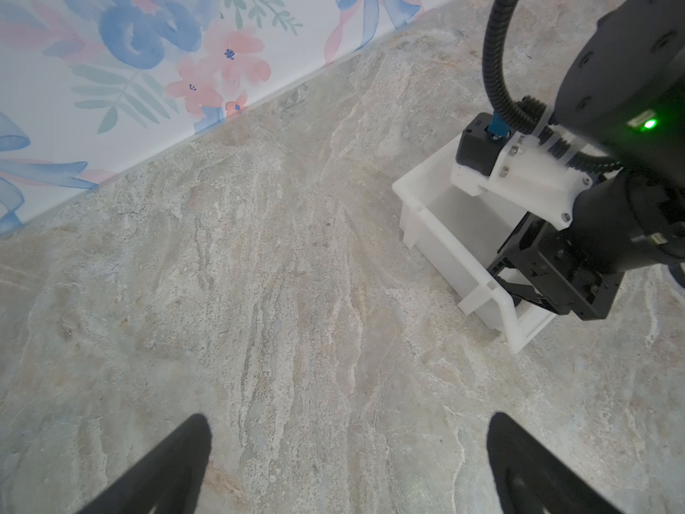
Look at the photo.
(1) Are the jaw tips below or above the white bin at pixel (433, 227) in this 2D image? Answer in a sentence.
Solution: In the 2D image, the jaw tips are below the white bin at pixel (433, 227).
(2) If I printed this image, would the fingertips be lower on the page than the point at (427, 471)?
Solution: No.
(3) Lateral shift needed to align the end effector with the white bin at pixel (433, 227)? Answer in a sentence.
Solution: The left-right offset of the white bin at pixel (433, 227) with respect to the end effector is 7.4 centimeters to the right.
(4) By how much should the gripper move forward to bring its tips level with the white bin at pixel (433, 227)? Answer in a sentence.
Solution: Ignoring sideways offset, the white bin at pixel (433, 227) is ahead of the fingertips along the gripper's axis by 17.8 centimeters.
